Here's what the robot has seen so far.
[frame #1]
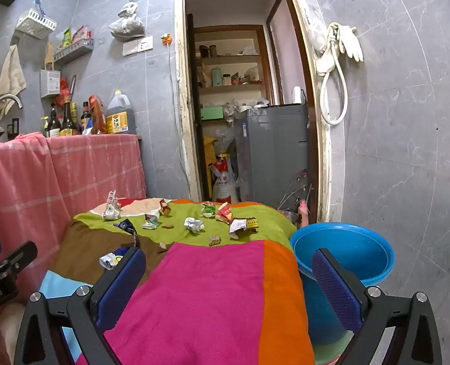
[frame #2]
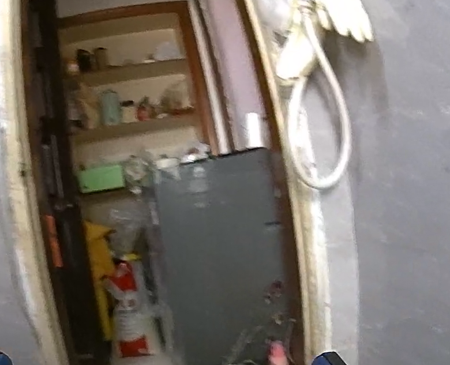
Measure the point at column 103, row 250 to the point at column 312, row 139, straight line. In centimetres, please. 120.2 cm
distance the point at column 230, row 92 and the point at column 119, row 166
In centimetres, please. 73.9 cm
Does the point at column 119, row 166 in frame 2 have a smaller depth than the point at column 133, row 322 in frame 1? Nope
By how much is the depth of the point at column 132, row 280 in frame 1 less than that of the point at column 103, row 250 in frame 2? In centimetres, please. 157.9 cm
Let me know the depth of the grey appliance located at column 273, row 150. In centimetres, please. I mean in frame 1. 132.6 cm
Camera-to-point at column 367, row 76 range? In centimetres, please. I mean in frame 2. 76.7 cm
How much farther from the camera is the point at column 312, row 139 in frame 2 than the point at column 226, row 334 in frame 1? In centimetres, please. 76.0 cm
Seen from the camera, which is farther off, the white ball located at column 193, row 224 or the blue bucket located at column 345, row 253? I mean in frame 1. The blue bucket
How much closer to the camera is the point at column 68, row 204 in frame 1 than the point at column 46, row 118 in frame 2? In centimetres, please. 121.0 cm
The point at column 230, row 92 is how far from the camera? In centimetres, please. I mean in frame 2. 190.5 cm
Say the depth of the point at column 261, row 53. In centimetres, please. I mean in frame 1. 193.1 cm
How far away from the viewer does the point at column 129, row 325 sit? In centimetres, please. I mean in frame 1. 16.2 cm
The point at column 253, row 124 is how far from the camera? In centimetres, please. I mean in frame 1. 127.7 cm
